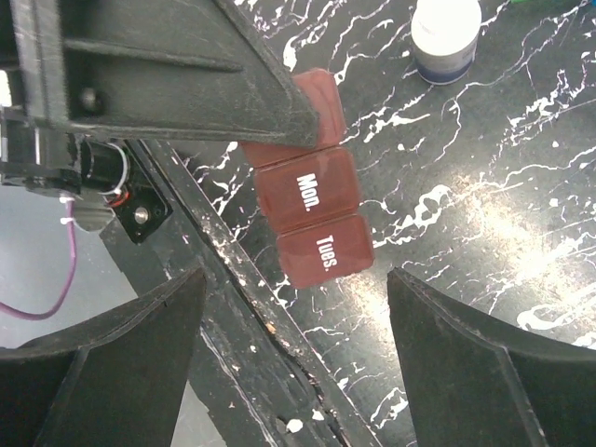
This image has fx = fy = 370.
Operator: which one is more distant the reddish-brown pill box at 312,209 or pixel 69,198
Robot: Pixel 69,198
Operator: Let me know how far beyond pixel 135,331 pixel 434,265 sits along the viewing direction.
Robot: Approx. 25.0 centimetres
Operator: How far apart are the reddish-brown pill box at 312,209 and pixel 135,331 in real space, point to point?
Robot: Approx. 8.1 centimetres
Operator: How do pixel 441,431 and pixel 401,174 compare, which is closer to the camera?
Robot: Pixel 441,431
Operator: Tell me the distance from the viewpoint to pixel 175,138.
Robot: Approx. 11.7 centimetres
